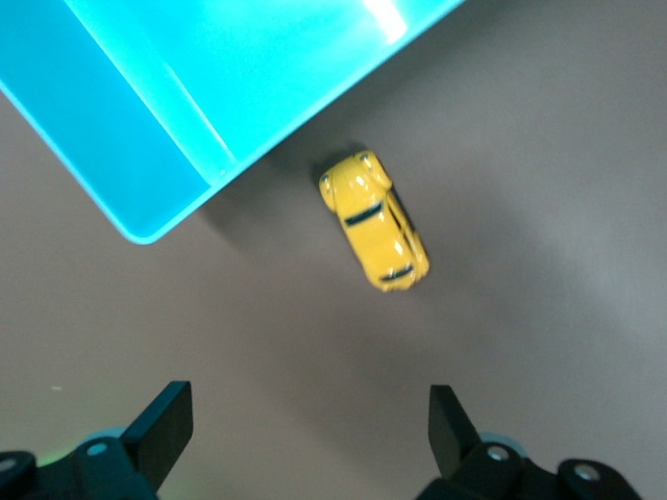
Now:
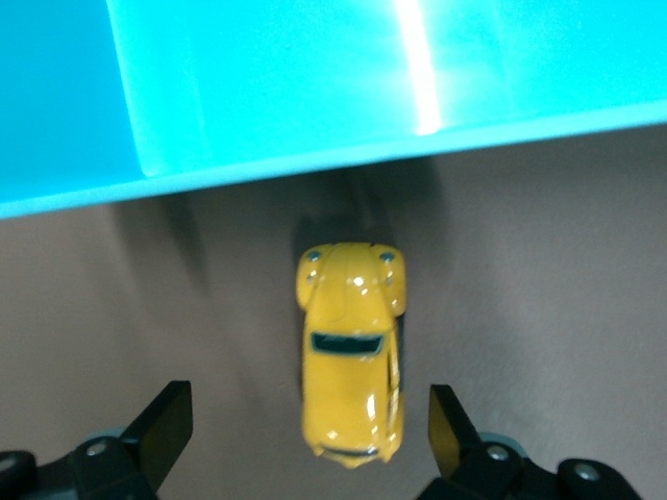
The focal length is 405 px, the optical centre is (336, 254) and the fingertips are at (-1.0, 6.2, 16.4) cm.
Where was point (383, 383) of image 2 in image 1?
[396, 228]
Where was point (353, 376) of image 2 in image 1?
[377, 231]
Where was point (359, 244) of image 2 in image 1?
[346, 159]
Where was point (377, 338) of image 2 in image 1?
[379, 203]
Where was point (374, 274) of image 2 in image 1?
[361, 170]
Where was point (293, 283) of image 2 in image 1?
[322, 200]
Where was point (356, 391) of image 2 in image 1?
[382, 238]
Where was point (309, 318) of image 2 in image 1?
[339, 213]
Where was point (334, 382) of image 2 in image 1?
[367, 239]
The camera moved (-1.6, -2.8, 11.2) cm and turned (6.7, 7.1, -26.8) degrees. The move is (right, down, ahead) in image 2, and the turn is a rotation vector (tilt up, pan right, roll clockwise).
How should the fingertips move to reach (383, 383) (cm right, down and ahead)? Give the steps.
Match in image 1: (396, 228)
Lens distortion: small
Corrected for the turn = (396, 228) rotated by (-6.7, -7.1, 26.8) degrees = (342, 292)
Disparity in y = 292 - 383 = -91 px
Pixels from centre = 292 - 254 = 38 px
Depth = (focal length · move down - pixels from centre · move ahead) / disparity = (405 · (-2.8) - 38 · 11.2) / (-91) = (-1134 - 425.6) / (-91) = -1559.6 / (-91) = 17.1 cm
Right of the camera = (x - centre x) · depth / focal length = (383 - 336) · 17.1 / 405 = 2.0 cm
Down from the camera = (y - centre y) · depth / focal length = (383 - 254) · 17.1 / 405 = 5.4 cm
Offset = (right, down, depth) - fingertips = (2.0, 5.4, 17.1) - (-1.0, 6.2, 16.4) = (3.0, -0.8, 0.7) cm
Would closing now pinch that exact spot? maybe
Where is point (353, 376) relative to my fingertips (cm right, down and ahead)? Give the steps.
Match in image 1: (377, 231)
Lens distortion: small
Corrected for the turn = (377, 231) rotated by (-6.7, -7.1, 26.8) degrees = (324, 286)
Disparity in y = 286 - 376 = -90 px
Pixels from centre = 286 - 254 = 32 px
Depth = (focal length · move down - pixels from centre · move ahead) / disparity = (405 · (-2.8) - 32 · 11.2) / (-90) = (-1134 - 358.4) / (-90) = -1492.4 / (-90) = 16.6 cm
Right of the camera = (x - centre x) · depth / focal length = (353 - 336) · 16.6 / 405 = 0.7 cm
Down from the camera = (y - centre y) · depth / focal length = (376 - 254) · 16.6 / 405 = 5.0 cm
Offset = (right, down, depth) - fingertips = (0.7, 5.0, 16.6) - (-1.0, 6.2, 16.4) = (1.7, -1.2, 0.2) cm
Would closing now pinch that exact spot? maybe
